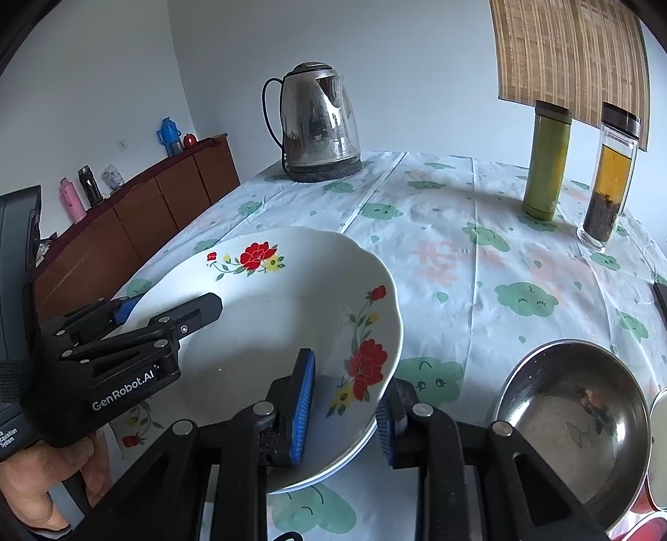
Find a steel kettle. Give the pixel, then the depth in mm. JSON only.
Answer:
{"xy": [319, 123], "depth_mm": 464}

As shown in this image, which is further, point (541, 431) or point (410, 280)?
point (410, 280)

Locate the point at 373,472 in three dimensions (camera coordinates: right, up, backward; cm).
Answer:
(2.5, -12.6, -13.2)

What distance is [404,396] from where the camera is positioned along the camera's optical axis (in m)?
0.085

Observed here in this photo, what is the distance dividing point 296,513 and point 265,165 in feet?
7.754

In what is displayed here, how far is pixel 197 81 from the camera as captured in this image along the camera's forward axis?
5.805 feet

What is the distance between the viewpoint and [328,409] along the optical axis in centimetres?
10.2

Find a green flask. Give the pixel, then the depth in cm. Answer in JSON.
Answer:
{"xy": [547, 162], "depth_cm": 27.4}

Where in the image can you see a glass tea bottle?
[612, 175]

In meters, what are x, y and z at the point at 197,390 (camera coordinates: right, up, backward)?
(-0.084, -0.072, -0.138)

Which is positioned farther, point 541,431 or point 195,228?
point 195,228

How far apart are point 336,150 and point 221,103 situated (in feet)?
6.844

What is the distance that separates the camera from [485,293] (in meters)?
0.232

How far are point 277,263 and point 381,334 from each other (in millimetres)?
101

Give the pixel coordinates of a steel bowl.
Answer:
[573,429]

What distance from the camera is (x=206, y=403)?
0.132 m

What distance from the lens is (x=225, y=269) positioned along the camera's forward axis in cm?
18.8

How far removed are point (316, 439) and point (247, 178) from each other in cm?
252.8

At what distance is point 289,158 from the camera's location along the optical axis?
531 millimetres

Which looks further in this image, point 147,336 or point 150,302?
point 150,302

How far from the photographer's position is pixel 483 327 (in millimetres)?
204
